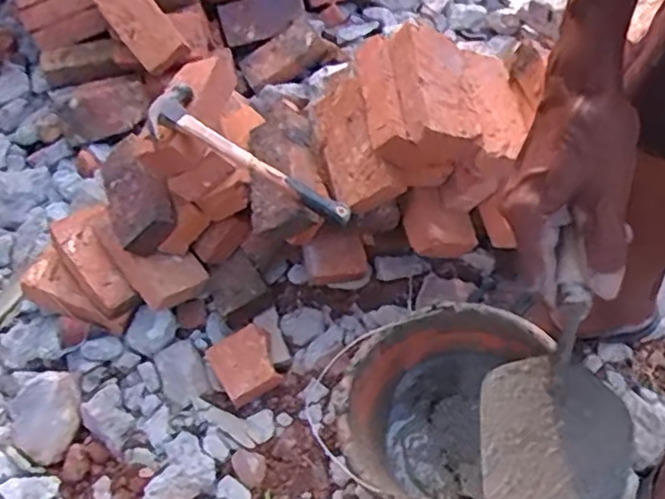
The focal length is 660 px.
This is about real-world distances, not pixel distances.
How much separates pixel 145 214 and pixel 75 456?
319 mm

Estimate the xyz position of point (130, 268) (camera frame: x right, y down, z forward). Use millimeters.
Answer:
(-270, 25, 896)

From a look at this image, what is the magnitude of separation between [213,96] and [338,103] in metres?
0.159

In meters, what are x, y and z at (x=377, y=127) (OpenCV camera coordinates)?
(0.052, -0.141, 0.765)

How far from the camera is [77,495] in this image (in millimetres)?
837

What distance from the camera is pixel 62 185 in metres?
1.090

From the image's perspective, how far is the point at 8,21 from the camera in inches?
52.80

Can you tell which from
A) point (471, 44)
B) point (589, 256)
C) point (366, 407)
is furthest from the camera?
point (471, 44)

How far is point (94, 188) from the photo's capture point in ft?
3.499

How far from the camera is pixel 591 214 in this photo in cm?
36.6

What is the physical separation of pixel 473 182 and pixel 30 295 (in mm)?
628

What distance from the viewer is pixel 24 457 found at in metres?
0.860

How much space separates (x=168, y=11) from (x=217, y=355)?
0.644 metres

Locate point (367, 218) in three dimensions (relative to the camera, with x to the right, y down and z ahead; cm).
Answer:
(4.5, -4.1, 85.5)

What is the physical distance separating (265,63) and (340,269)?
471 millimetres

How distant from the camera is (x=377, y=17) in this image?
129.3 cm

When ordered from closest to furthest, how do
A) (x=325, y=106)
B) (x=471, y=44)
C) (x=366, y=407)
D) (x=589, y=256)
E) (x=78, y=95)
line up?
(x=589, y=256), (x=366, y=407), (x=325, y=106), (x=78, y=95), (x=471, y=44)

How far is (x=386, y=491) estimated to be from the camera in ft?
2.139

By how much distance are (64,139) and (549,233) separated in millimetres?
971

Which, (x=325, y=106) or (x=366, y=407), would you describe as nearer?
(x=366, y=407)

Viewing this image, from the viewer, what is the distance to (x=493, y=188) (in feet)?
2.722

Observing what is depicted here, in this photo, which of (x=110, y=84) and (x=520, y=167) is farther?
(x=110, y=84)
